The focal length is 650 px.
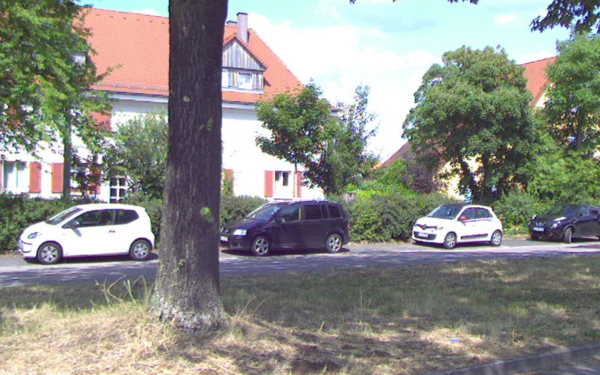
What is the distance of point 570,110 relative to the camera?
105 feet

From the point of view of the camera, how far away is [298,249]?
21.6 m

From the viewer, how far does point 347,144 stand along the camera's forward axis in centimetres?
2559

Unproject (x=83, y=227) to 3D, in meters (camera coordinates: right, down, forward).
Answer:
(-5.72, 1.03, 16.79)

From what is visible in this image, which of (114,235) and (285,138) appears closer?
(114,235)

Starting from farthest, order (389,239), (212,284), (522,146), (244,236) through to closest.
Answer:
(522,146)
(389,239)
(244,236)
(212,284)

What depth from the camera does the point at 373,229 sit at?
2515cm

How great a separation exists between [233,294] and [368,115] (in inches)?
681

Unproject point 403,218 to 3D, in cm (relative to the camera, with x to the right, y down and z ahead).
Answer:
(401, 115, 2539)

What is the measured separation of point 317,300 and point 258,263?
8.41 m

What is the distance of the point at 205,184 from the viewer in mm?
5259

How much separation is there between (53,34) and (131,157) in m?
4.62

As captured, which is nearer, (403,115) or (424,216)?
(424,216)

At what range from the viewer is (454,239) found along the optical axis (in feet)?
80.1

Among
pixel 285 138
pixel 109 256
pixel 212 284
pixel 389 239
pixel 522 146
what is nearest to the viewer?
pixel 212 284

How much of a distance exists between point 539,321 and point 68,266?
486 inches

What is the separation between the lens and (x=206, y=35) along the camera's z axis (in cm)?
531

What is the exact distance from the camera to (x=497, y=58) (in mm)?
31888

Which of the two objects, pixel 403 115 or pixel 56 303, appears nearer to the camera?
pixel 56 303

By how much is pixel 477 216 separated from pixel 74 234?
1507 centimetres

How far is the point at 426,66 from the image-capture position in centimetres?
3516

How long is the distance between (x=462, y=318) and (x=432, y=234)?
1688cm

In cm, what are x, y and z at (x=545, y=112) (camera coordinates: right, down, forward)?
(1214, -356, 3276)
